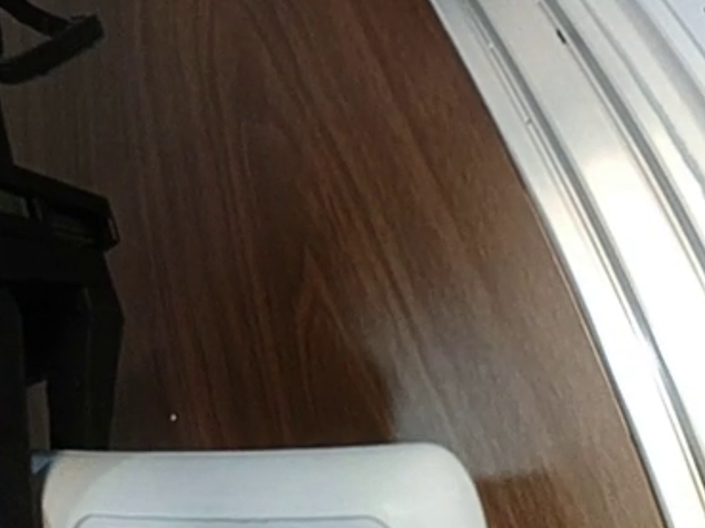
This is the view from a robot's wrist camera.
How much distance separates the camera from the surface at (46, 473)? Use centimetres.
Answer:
Roughly 11.1 centimetres from the viewpoint.
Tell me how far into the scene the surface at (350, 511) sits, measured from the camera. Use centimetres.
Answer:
10.4 centimetres or so.
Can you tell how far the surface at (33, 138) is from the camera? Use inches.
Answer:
Roughly 12.5 inches from the viewpoint.
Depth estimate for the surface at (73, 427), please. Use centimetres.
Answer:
The camera is 13.0 centimetres from the surface at (73, 427).
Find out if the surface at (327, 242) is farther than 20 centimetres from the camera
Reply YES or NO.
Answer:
YES
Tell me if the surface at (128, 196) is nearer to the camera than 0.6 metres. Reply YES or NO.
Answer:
YES
